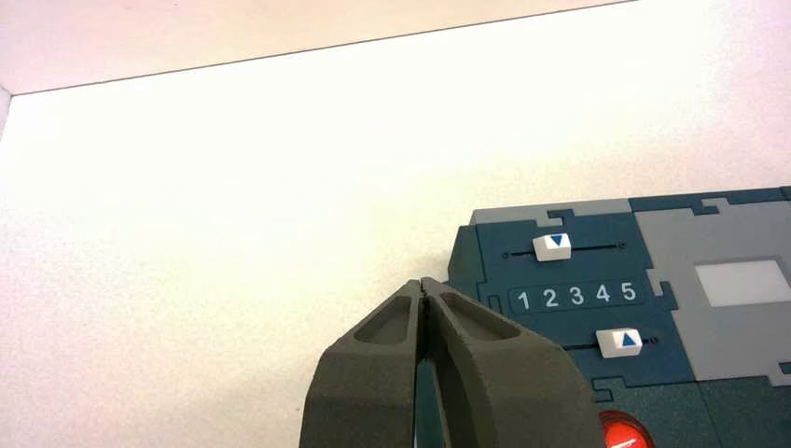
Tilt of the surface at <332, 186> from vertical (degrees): 90
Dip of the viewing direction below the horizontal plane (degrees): 63
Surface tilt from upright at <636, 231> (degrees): 89
